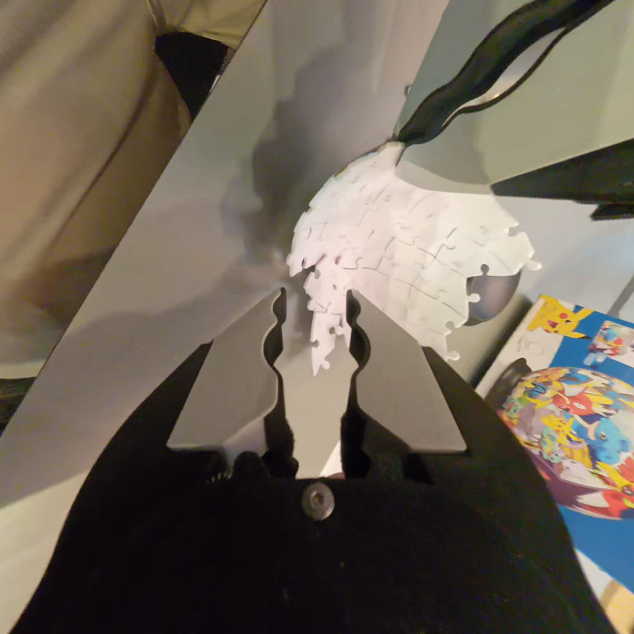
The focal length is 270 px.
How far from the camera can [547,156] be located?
6.7cm

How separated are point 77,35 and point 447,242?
0.660 feet

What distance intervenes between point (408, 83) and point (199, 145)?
0.126m

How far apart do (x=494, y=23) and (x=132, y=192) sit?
0.179m

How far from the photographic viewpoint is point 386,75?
5.87 inches

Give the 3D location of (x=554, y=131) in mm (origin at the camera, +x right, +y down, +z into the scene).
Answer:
(57, -45, 65)

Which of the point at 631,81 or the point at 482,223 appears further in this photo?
the point at 482,223

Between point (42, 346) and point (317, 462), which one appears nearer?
point (42, 346)

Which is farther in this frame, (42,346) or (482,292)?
(482,292)

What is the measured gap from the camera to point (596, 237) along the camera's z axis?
0.325 metres

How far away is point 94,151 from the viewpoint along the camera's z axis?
138 mm

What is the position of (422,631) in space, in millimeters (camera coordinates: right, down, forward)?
(15, 43, 37)

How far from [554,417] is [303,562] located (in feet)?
1.003

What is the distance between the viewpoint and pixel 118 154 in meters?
0.149

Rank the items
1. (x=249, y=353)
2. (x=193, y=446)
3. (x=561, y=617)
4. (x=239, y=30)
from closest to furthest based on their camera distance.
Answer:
(x=561, y=617) → (x=193, y=446) → (x=249, y=353) → (x=239, y=30)

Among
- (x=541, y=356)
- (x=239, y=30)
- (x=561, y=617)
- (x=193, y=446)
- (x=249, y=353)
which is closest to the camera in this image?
(x=561, y=617)

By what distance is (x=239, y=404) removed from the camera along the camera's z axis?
72 millimetres

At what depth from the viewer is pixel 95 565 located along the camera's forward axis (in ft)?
0.145

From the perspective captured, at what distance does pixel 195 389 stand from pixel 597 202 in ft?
0.367

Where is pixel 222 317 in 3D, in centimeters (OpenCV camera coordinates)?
(-5.4, 0.1, 15.2)

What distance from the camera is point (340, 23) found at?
0.429ft

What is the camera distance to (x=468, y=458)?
0.199 feet
